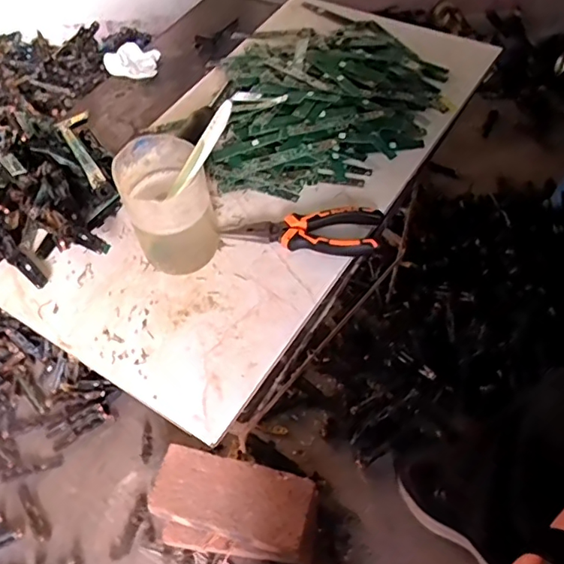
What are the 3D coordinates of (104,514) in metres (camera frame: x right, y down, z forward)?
(-0.275, 0.358, 0.776)

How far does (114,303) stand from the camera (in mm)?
485

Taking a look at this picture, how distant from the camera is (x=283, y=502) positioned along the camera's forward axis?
0.69 metres

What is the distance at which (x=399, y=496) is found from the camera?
0.77 meters

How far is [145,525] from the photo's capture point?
0.76m

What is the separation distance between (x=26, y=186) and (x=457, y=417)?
68.2 centimetres

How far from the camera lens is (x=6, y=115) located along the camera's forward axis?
1.20 meters

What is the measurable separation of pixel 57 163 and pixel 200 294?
0.23 m

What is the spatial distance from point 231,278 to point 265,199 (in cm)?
10.3

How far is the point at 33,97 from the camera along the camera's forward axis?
1.26 meters

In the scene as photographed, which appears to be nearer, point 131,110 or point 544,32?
point 131,110

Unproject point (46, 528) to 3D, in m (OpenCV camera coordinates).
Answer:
(-0.363, 0.379, 0.765)

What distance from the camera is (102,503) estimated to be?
0.79 metres

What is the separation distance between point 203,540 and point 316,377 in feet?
1.06

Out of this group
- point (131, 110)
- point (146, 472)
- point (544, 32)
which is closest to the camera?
point (131, 110)

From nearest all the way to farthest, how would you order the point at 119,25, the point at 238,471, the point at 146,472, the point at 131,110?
the point at 131,110, the point at 238,471, the point at 146,472, the point at 119,25

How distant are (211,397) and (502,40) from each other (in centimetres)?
115.7

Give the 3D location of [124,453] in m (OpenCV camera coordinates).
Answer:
(-0.256, 0.280, 0.826)

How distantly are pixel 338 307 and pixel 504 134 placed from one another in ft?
1.61

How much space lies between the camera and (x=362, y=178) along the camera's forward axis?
0.57 metres

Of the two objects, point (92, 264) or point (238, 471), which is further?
point (238, 471)

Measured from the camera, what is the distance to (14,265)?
503 mm

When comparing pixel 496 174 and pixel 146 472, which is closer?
pixel 146 472
